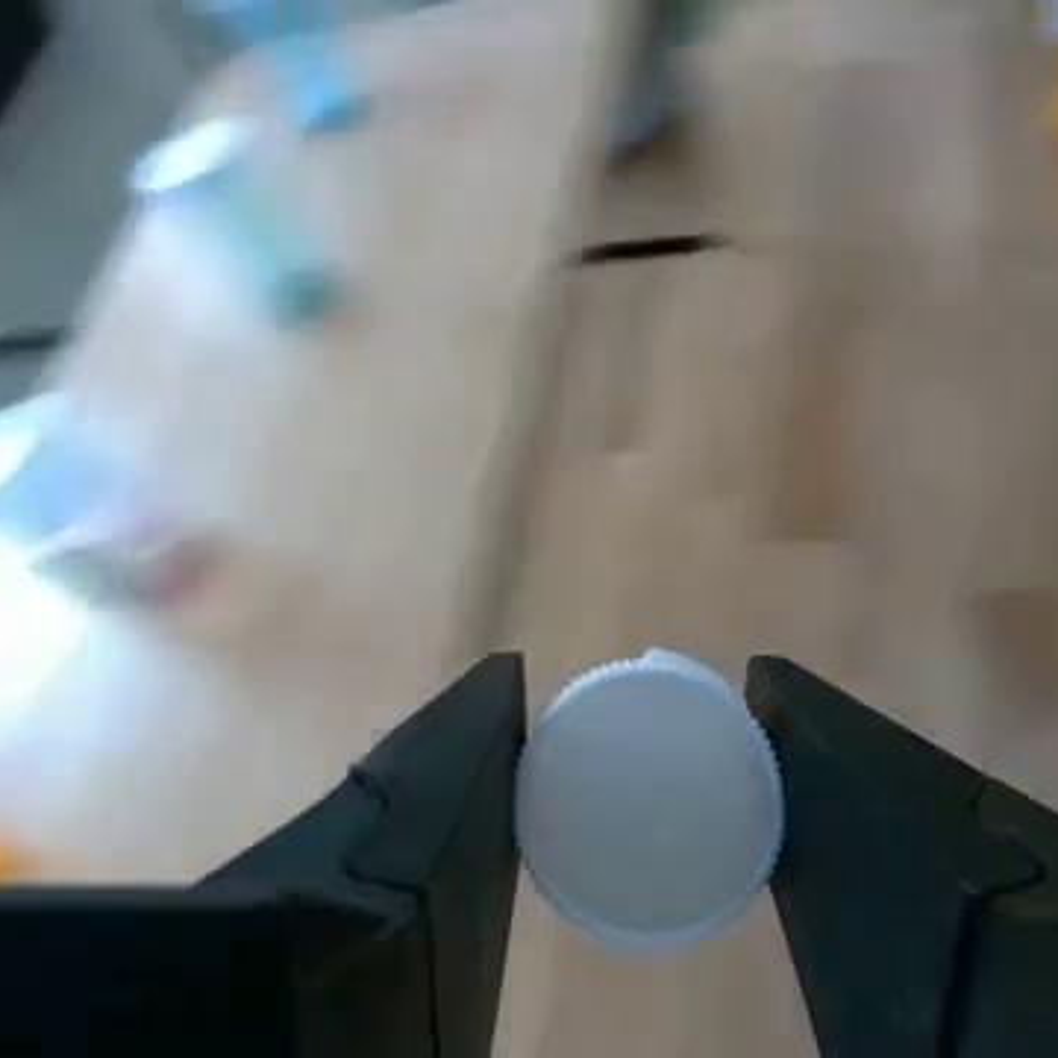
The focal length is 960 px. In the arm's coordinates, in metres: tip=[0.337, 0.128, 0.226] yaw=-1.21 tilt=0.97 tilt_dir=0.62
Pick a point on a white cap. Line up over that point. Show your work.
White cap: pixel (648, 800)
Spot straight below the gripper: (652, 702)
Offset right in the picture ≈ 0.003 m
Offset up in the picture ≈ -0.016 m
Picture right, in the arm's axes = (cos(yaw), sin(yaw)) = (cos(-1.21), sin(-1.21)) = (0.353, -0.936)
Picture up, in the arm's axes = (-sin(yaw), cos(yaw)) = (0.936, 0.353)
Move = offset right · picture right + offset up · picture up = 0.003 · (0.353, -0.936) + (-0.016) · (0.936, 0.353) = (-0.014, -0.008) m
Target = tip + move = (0.337, 0.128) + (-0.014, -0.008) = (0.323, 0.120) m
Distance to move = √((-0.014)² + (-0.008)²) = 0.016 m
Lined up to begin with (within 0.02 m)? 0.016 < 0.02, so yes
